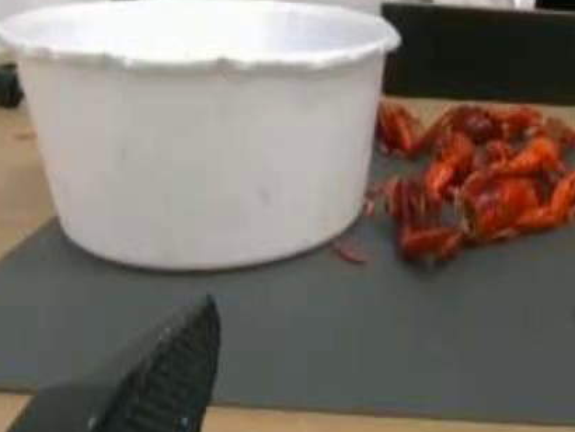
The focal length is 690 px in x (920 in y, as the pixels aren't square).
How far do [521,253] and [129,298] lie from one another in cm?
21.7

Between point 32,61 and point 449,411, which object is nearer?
point 449,411

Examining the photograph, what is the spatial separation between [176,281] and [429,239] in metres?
0.14

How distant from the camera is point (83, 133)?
1.223 ft

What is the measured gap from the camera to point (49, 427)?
0.296ft

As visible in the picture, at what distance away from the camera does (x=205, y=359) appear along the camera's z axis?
11.8 cm

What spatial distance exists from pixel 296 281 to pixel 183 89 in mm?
95

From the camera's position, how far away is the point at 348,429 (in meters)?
0.27

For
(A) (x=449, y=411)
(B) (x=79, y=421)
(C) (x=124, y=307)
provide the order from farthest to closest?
1. (C) (x=124, y=307)
2. (A) (x=449, y=411)
3. (B) (x=79, y=421)

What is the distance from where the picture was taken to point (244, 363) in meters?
0.31

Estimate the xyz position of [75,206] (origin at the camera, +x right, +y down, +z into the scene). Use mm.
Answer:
(-112, -3, 400)

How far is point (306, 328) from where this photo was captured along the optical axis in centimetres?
33.3

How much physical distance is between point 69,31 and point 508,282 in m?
0.31

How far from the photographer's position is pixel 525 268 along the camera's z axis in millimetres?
373

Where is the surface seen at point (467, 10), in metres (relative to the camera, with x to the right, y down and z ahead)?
(0.192, -0.167, 0.717)

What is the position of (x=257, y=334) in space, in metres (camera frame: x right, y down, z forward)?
(-0.013, 0.042, 0.331)

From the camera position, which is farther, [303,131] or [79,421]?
[303,131]

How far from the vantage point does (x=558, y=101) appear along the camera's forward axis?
72.4 cm

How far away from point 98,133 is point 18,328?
0.08 meters

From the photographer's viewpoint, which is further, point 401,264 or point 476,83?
point 476,83

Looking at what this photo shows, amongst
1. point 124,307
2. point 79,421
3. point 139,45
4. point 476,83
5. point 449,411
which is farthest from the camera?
point 476,83

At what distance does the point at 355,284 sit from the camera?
36.9cm

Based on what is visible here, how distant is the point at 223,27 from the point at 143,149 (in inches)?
8.02
